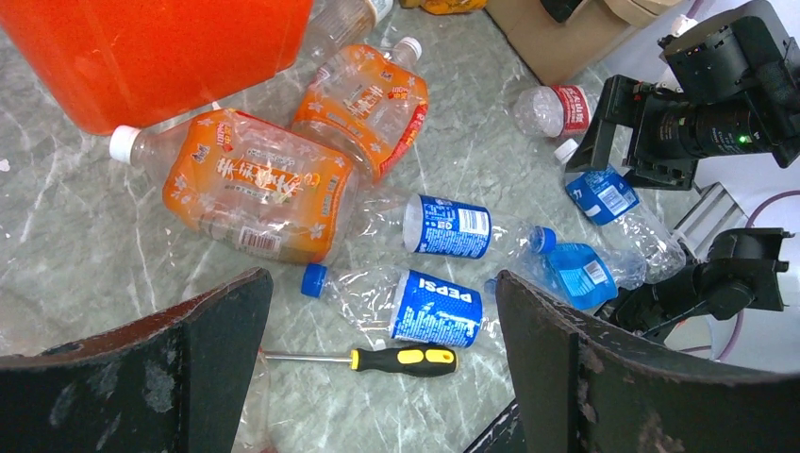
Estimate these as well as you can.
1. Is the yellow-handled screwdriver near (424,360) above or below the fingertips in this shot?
Below.
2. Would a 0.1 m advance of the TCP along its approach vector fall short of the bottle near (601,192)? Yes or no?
Yes.
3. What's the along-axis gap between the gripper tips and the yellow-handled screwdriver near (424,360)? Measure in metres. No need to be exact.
0.06 m.
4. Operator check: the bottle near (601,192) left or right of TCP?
Right.
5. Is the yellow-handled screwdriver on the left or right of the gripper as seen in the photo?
Right.
